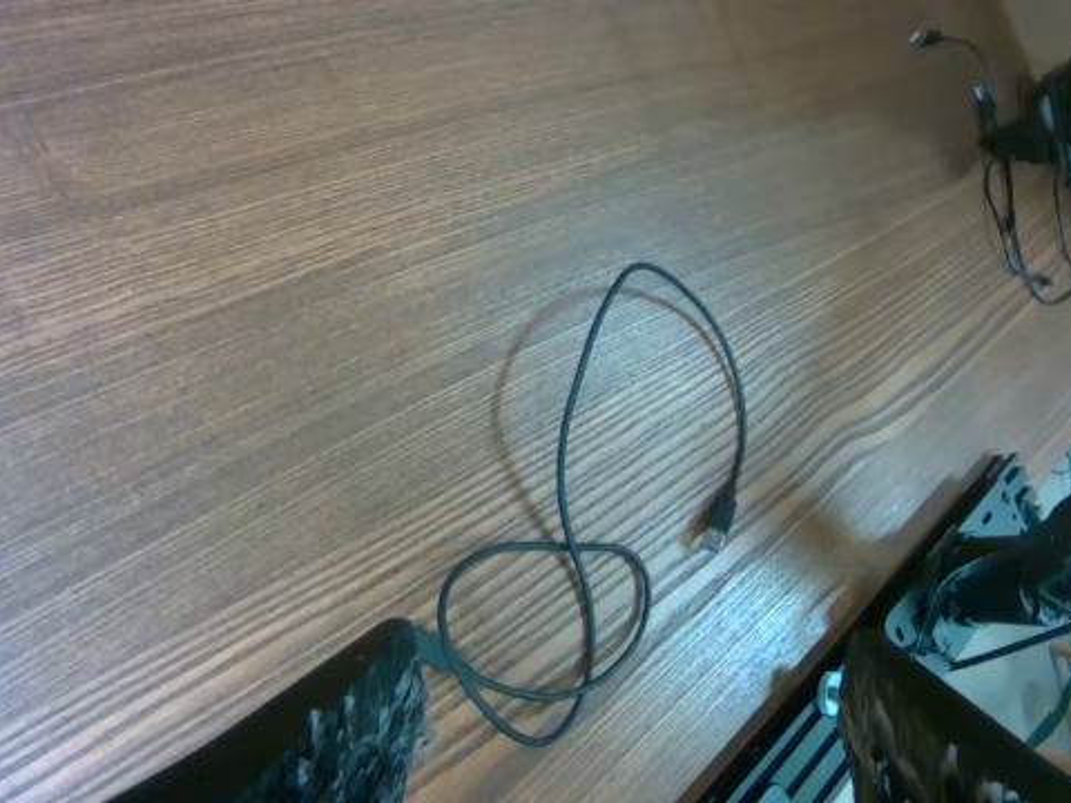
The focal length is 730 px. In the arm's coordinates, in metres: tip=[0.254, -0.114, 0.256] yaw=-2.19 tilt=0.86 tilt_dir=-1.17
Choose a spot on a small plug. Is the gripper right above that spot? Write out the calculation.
Small plug: pixel (721, 509)
Going straight down, the gripper lands at: (322, 602)
Gap right in the picture ≈ 0.229 m
Gap up in the picture ≈ 0.055 m
Picture right, in the arm's axes = (cos(yaw), sin(yaw)) = (cos(-2.19), sin(-2.19)) = (-0.580, -0.814)
Picture up, in the arm's axes = (-sin(yaw), cos(yaw)) = (0.814, -0.580)
Move = gap right * picture right + gap up * picture up = 0.229 * (-0.580, -0.814) + 0.055 * (0.814, -0.580) = (-0.088, -0.218) m
Goal = tip + move = (0.254, -0.114) + (-0.088, -0.218) = (0.166, -0.332) m
Distance to move = sqrt((-0.088)^2 + (-0.218)^2) = 0.235 m
Lined up (within 0.02 m)? 0.235 >= 0.02, so no
